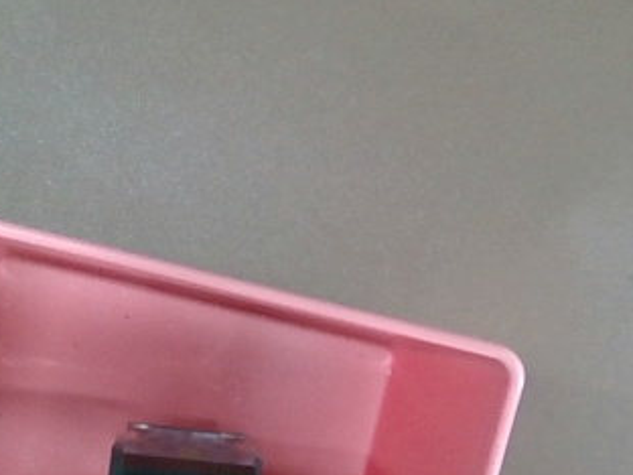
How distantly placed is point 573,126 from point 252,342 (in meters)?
0.128

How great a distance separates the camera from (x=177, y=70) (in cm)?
24.1

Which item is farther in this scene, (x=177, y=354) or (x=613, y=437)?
(x=613, y=437)

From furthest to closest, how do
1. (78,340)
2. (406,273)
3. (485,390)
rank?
(406,273) → (78,340) → (485,390)

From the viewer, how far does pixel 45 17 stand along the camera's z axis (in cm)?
23.2

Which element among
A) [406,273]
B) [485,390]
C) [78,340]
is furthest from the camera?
[406,273]

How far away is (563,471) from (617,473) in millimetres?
20

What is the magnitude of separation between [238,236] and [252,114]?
0.038m

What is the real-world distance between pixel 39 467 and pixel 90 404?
25 mm

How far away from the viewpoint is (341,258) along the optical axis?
25.2 cm

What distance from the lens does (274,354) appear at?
24.6 cm

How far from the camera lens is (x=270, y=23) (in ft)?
0.811

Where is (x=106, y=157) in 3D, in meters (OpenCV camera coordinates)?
(-0.064, -0.024, 0.236)

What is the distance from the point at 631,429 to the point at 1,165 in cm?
22.5

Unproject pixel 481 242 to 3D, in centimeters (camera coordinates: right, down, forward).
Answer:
(5.4, 0.2, 26.3)

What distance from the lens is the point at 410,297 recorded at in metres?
0.257

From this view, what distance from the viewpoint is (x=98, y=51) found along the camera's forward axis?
0.236 meters

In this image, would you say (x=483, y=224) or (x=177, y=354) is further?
(x=483, y=224)

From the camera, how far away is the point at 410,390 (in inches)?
9.41

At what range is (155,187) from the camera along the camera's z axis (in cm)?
23.9

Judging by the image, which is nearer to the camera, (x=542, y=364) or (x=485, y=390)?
(x=485, y=390)

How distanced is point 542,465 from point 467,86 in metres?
0.129

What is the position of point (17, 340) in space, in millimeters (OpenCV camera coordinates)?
(-90, 31, 229)
